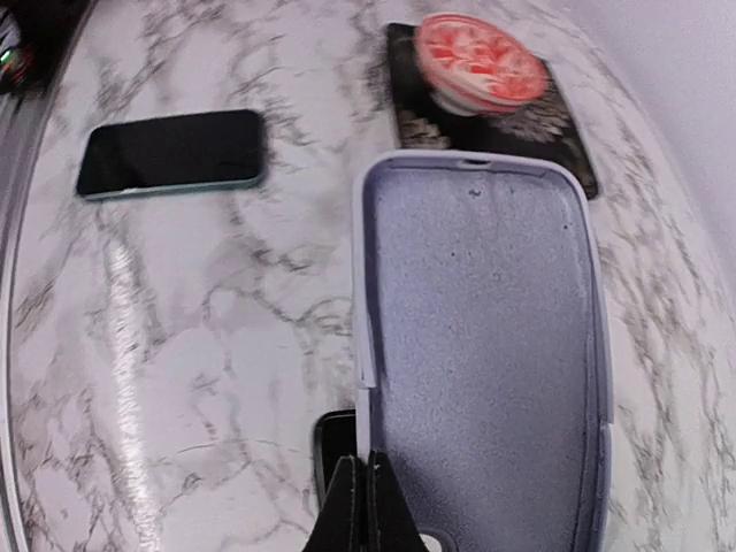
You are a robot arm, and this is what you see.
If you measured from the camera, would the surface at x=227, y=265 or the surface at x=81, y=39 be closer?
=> The surface at x=227, y=265.
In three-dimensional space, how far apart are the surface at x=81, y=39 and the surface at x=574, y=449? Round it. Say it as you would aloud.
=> Fifty-four centimetres.
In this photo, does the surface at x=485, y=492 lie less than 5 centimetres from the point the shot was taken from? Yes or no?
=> No.
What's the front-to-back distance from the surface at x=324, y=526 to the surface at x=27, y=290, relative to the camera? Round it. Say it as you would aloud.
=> Fifteen centimetres.
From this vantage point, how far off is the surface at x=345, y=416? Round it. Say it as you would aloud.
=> Twenty-two centimetres.
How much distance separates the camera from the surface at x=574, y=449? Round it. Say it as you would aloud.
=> Eleven centimetres.
